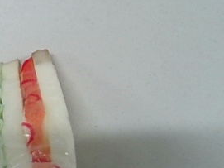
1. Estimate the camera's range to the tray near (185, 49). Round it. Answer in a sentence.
The estimated depth of the tray near (185, 49) from the camera is 0.23 m.
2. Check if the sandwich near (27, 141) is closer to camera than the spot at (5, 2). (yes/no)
yes
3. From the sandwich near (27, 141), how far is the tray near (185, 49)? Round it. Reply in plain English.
Straight-line distance, the sandwich near (27, 141) to the tray near (185, 49): 0.13 m.
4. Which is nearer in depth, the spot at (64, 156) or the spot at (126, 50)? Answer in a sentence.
Comparing the spot at (64, 156) and the spot at (126, 50), the smaller distance from the camera belongs to the spot at (64, 156).
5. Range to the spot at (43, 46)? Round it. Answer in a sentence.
In camera coordinates, the spot at (43, 46) has a depth of 0.21 m.
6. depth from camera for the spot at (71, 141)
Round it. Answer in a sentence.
In camera coordinates, the spot at (71, 141) has a depth of 0.15 m.
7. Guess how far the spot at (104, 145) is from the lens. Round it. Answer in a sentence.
The spot at (104, 145) has a depth from the camera of 0.22 m.
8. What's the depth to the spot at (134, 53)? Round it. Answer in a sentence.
The depth at the spot at (134, 53) is 0.22 m.
